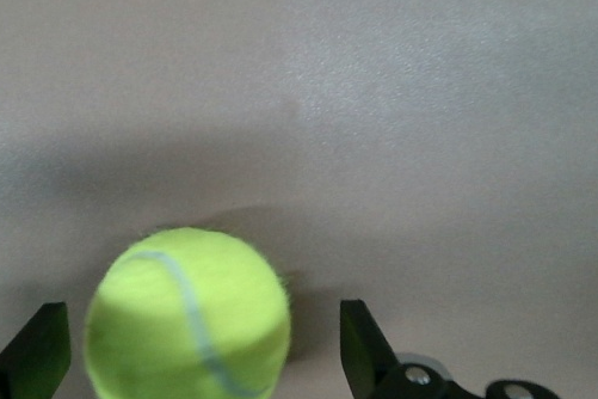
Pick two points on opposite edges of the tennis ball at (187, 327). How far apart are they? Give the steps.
Actual size ~ 6.9 cm
Opposite edges: (86, 327), (289, 327)
Size in pixels = 289 - 86 = 203 px
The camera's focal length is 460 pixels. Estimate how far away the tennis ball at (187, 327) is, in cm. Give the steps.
Depth = focal length * actual size / size in pixels = 460 * 6.9 / 203 = 15.6 cm
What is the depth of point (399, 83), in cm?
18.5
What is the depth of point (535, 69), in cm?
18.3
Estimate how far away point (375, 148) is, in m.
0.186
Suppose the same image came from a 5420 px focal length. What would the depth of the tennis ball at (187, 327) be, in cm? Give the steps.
Depth = focal length * actual size / size in pixels = 5420 * 6.9 / 203 = 184.2 cm
